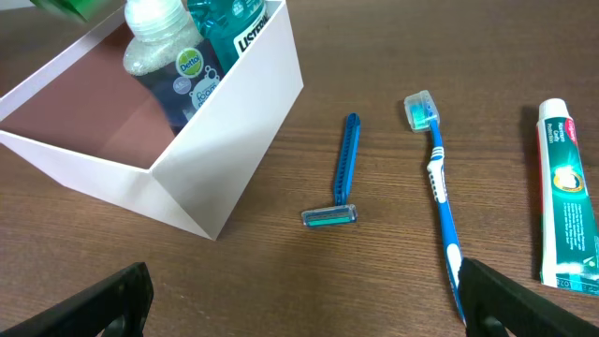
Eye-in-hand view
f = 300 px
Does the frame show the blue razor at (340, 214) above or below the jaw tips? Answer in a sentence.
In the frame, the blue razor at (340, 214) is above the jaw tips.
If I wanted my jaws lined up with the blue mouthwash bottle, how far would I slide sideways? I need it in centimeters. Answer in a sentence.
The side offset from the fingertips to the blue mouthwash bottle works out to 5.1 cm left.
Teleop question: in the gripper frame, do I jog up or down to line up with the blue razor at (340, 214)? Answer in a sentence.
For pointing at the blue razor at (340, 214), the required vertical shift in the tool frame is down.
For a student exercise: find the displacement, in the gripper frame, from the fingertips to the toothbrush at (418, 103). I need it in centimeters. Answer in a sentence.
I can touch the toothbrush at (418, 103) with my fingertips by moving 10.5 cm right, 1.2 cm up and 19.2 cm forward.
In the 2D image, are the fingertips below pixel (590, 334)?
No.
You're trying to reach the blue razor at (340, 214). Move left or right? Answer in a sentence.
For alignment with the blue razor at (340, 214), the direction of travel is right.
